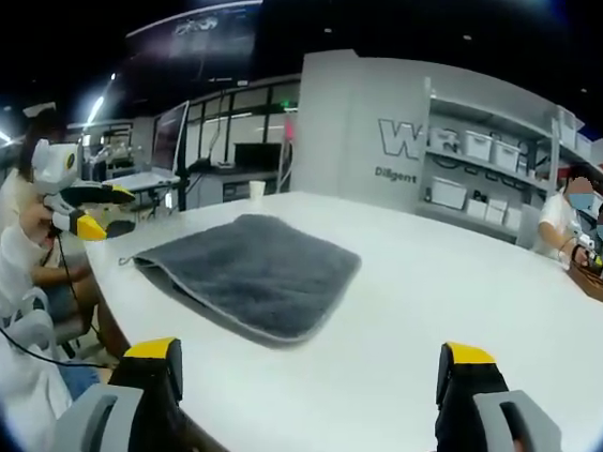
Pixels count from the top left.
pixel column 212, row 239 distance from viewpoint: 451 millimetres
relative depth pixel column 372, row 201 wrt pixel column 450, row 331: 2578 millimetres
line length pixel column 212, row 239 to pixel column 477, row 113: 2571 millimetres
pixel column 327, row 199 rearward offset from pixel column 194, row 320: 938 millimetres
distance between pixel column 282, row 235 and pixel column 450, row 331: 394 millimetres
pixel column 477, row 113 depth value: 1574 millimetres
